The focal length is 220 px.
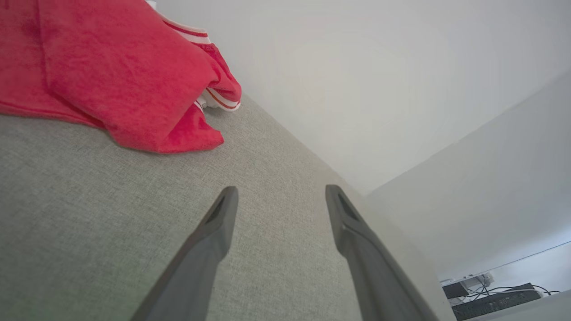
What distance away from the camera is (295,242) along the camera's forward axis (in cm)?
24.1

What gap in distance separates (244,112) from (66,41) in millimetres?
218

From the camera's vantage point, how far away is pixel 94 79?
14.1cm

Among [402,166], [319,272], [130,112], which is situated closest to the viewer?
[130,112]

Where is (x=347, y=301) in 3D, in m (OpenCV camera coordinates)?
(0.069, 0.158, 0.249)

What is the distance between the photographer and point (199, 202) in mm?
191

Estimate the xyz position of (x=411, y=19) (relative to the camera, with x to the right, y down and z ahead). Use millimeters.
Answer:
(285, -318, 480)

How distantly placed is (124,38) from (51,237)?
133mm

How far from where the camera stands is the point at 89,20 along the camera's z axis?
134 millimetres

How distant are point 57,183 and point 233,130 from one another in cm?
17.8

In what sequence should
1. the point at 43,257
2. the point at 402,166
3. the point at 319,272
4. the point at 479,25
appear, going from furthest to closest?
the point at 402,166, the point at 479,25, the point at 319,272, the point at 43,257

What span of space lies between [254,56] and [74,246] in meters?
0.528

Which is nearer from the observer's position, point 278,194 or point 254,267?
point 254,267

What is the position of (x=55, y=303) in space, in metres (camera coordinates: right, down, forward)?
(-0.118, 0.074, 0.107)

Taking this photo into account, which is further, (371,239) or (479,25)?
(479,25)

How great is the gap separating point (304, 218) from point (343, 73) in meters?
0.437

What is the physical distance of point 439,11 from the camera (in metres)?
0.464

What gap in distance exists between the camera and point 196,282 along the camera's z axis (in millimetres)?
66

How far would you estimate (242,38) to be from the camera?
523mm

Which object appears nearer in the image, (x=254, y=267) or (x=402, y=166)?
(x=254, y=267)

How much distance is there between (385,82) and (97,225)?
63.5cm

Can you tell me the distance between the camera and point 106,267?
128 mm

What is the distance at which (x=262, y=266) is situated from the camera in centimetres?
19.8
